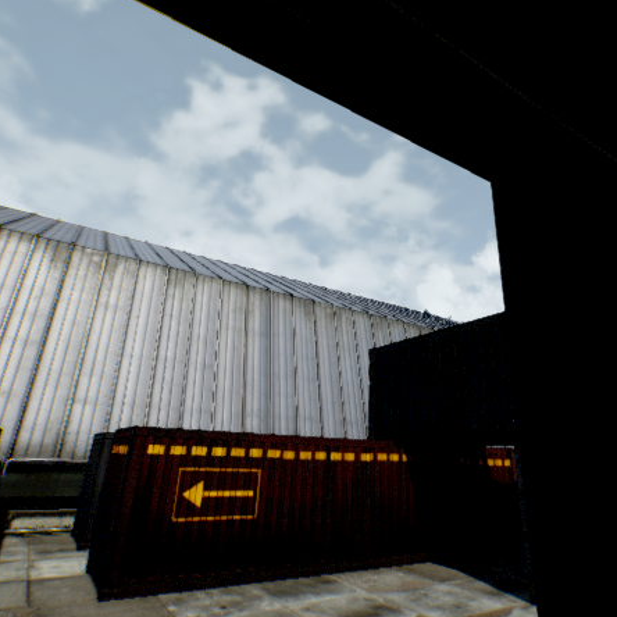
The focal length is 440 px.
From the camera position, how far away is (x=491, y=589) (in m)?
9.82

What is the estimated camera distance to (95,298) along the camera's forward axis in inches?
826

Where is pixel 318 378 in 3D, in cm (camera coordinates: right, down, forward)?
(63, 383, 2499)

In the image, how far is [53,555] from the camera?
12381 millimetres

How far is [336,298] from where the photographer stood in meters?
33.7

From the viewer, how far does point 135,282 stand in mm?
22390

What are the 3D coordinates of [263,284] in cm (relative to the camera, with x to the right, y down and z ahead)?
(-272, -154, 2759)

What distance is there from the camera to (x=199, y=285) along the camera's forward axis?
79.0ft

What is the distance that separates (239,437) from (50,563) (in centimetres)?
545

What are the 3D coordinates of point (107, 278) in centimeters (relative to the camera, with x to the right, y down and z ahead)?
(-944, -147, 2182)

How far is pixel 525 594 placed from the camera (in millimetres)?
9547

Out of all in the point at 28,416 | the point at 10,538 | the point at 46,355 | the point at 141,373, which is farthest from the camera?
the point at 141,373

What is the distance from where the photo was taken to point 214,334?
23.2 metres

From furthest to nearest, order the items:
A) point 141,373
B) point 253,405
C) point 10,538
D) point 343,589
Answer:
point 253,405 > point 141,373 > point 10,538 > point 343,589

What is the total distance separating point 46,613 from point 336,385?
18.4 meters

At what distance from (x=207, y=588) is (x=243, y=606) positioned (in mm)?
1418

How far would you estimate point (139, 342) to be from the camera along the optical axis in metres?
21.2

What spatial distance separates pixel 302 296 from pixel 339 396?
6.58 meters

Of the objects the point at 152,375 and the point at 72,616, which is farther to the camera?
the point at 152,375

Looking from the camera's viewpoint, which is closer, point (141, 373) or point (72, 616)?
point (72, 616)

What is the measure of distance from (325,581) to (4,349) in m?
15.4

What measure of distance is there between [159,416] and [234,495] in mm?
10877

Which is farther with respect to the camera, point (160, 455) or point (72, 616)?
point (160, 455)
